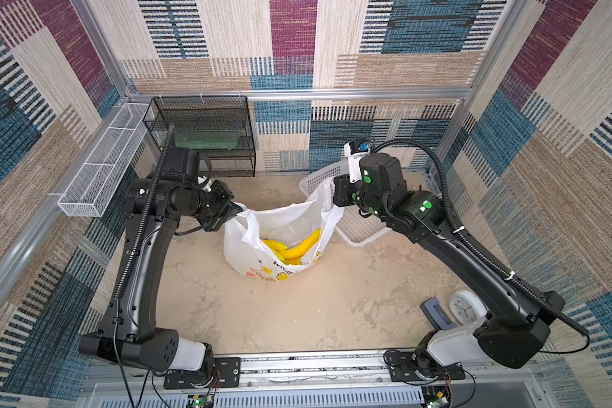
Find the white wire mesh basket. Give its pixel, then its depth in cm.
(88, 194), 71.3 cm
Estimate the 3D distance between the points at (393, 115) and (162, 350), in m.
1.043
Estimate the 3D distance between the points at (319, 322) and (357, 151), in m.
0.546
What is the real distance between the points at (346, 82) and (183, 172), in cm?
70.0
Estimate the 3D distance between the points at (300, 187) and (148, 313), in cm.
71.3
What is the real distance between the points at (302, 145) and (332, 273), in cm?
54.5
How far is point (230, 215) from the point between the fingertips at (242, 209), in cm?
6.5
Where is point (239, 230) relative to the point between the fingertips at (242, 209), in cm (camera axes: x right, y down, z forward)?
-1.6, 5.6, 4.5
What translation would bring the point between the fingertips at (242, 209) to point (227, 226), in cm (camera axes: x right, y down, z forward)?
-4.7, 4.6, 4.8
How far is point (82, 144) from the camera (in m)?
0.758
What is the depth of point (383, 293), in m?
0.893
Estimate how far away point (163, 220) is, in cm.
42.6
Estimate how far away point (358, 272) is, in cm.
93.6
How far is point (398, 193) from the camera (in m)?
0.498
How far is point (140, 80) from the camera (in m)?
0.925
